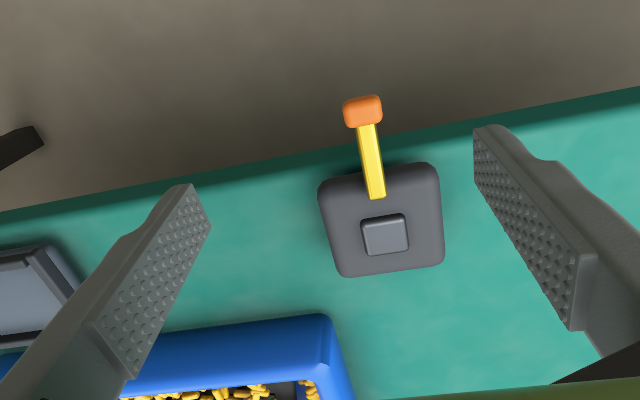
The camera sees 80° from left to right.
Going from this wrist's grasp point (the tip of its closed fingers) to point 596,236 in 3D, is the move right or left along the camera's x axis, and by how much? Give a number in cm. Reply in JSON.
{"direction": "right", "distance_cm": 5.0}

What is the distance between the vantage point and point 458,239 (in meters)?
0.301

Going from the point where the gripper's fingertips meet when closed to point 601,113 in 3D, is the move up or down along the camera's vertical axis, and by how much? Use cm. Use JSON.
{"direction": "up", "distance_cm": 5.0}

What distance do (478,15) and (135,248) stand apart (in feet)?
3.130

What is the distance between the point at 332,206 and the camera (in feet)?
0.809

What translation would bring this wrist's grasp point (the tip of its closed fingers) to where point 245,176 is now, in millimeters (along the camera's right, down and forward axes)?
(-60, -11, 144)

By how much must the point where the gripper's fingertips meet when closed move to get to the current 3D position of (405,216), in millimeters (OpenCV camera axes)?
(51, 17, 102)

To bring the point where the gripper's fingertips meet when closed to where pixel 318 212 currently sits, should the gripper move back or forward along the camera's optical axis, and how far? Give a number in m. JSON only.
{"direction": "forward", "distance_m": 0.148}

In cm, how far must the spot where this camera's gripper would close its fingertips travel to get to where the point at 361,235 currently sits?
11.8

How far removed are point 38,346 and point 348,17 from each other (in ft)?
3.011

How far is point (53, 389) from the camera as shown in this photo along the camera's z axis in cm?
8.0

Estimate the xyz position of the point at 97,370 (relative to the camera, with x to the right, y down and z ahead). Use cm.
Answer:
(-5.4, 4.1, 9.3)

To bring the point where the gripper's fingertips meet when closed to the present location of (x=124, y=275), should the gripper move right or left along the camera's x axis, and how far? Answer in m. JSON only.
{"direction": "left", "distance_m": 0.057}

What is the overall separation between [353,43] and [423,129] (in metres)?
0.691

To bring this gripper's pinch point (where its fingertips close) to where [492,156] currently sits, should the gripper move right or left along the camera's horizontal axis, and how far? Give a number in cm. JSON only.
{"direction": "right", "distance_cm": 4.8}

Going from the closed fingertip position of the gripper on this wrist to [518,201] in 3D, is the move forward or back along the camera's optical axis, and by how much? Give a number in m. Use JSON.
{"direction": "back", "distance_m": 0.046}

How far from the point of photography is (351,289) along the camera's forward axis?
1.095ft

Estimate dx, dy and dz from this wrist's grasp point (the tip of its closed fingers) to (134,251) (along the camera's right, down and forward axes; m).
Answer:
(-0.059, 0.022, -0.033)

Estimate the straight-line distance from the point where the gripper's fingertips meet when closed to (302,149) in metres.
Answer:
0.914

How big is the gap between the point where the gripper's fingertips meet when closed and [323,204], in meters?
0.102
